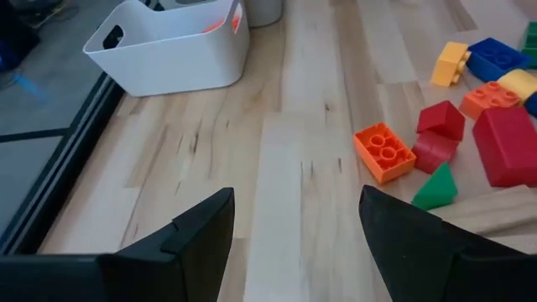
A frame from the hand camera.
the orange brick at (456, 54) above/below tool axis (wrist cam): up: 0.056 meters
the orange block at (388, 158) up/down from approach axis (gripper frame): down: 0.030 meters
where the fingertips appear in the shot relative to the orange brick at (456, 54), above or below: below
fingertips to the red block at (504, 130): 0.206 meters
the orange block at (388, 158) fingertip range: 0.161 meters
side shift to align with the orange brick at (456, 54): right: 0.175 meters
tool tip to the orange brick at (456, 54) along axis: 0.191 meters
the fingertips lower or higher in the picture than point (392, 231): higher
